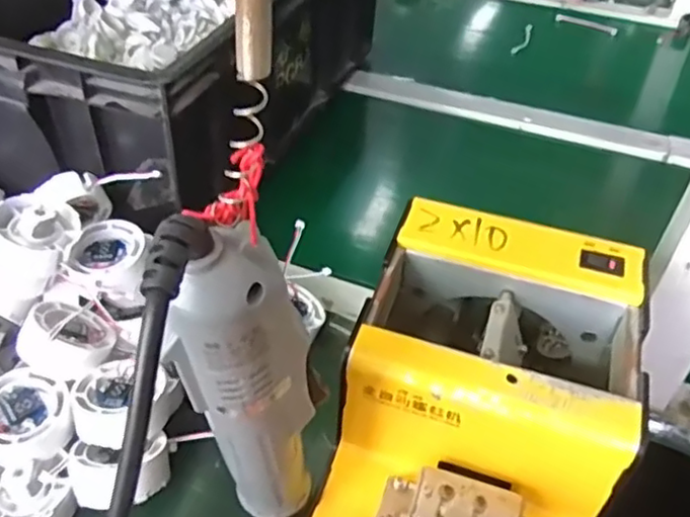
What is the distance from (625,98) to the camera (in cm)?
114.2

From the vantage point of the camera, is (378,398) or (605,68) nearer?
(378,398)

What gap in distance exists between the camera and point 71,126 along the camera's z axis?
48.6cm

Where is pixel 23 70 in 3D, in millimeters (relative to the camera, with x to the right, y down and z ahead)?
(-223, -131, 450)

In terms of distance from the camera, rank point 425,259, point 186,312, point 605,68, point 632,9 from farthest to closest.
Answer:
point 605,68, point 632,9, point 425,259, point 186,312

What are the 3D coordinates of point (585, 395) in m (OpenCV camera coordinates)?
(0.099, 0.057, 0.282)

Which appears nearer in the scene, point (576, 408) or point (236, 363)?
point (236, 363)

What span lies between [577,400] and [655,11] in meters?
0.842

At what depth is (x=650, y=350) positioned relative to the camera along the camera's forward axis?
39.1 centimetres

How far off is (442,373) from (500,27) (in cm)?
91.5

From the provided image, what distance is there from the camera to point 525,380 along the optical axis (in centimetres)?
28.6

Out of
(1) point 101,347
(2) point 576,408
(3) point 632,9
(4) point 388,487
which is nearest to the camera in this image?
(2) point 576,408

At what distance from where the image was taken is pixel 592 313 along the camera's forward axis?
13.42 inches

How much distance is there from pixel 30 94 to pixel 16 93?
0.045 ft

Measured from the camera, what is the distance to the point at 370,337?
0.971 feet

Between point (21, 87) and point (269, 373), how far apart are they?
352 mm

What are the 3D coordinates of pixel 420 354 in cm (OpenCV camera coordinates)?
(3.3, 4.2, 29.2)

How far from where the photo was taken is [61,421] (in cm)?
38.2

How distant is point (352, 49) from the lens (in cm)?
78.4

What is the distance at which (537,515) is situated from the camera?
0.310 meters

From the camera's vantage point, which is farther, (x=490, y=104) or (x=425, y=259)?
(x=490, y=104)

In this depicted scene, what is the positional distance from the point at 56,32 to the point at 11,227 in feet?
1.269

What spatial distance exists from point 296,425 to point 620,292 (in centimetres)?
17.7
